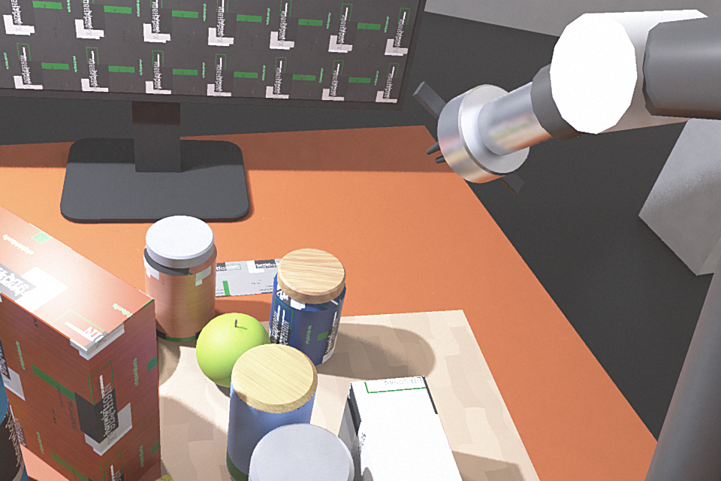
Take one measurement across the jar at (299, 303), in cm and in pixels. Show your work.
True size ≈ 6.6 cm
Endpoints: (272, 298), (341, 312)
Apparent size = √((341 − 272)² + (312 − 298)²) = 70 px
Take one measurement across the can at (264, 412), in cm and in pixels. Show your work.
True size ≈ 6.3 cm
Endpoints: (229, 410), (310, 416)
Apparent size = √((310 − 229)² + (416 − 410)²) = 81 px
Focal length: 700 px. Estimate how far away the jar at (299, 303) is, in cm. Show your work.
Distance = focal length × true size ÷ apparent size = 700 × 6.6 ÷ 70 = 66.0 cm
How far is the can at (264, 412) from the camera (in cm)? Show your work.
Distance = focal length × true size ÷ apparent size = 700 × 6.3 ÷ 81 = 54.4 cm
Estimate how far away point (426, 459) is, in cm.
53.2
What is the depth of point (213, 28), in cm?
77.5
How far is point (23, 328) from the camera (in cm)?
47.1
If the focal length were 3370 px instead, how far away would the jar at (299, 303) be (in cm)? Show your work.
Distance = focal length × true size ÷ apparent size = 3370 × 6.6 ÷ 70 = 317.7 cm
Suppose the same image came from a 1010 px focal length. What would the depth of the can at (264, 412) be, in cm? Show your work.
Distance = focal length × true size ÷ apparent size = 1010 × 6.3 ÷ 81 = 78.6 cm
